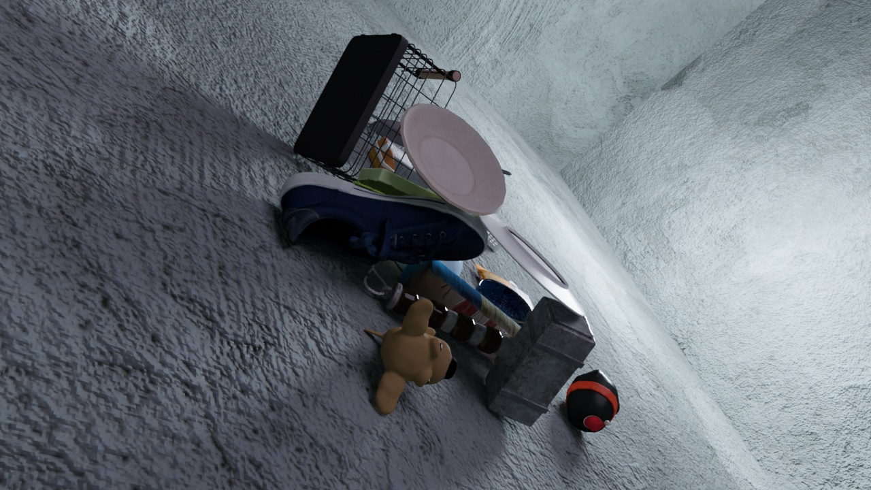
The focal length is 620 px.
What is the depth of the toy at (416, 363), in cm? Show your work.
Endpoints: (374, 405), (454, 359)
Physical size ≈ 10.9 cm
Size in pixels = √((454 − 374)² + (405 − 359)²) = 92 px
Depth = focal length × physical size / size in pixels = 620 × 10.9 / 92 = 73.5 cm
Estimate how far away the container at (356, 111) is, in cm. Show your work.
Endpoints: (415, 46), (344, 179)
Physical size ≈ 23.1 cm
Size in pixels = √((415 − 344)² + (179 − 46)²) = 151 px
Depth = focal length × physical size / size in pixels = 620 × 23.1 / 151 = 94.8 cm
